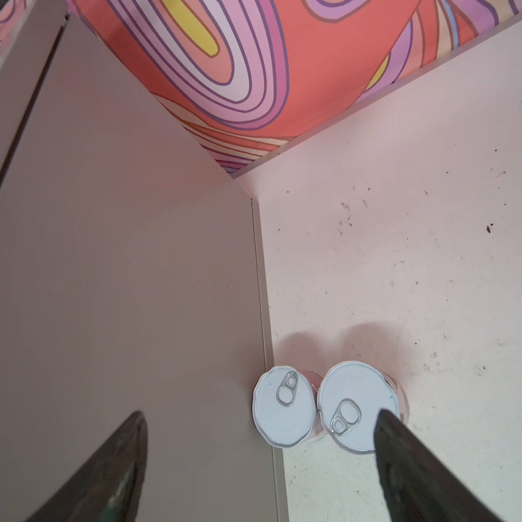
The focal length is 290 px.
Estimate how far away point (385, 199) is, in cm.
39.7
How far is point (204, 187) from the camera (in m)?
0.386
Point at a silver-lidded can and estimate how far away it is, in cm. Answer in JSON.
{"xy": [357, 390], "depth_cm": 27.8}
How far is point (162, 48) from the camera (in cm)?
42.8
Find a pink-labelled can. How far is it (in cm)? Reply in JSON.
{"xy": [285, 412], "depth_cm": 30.6}
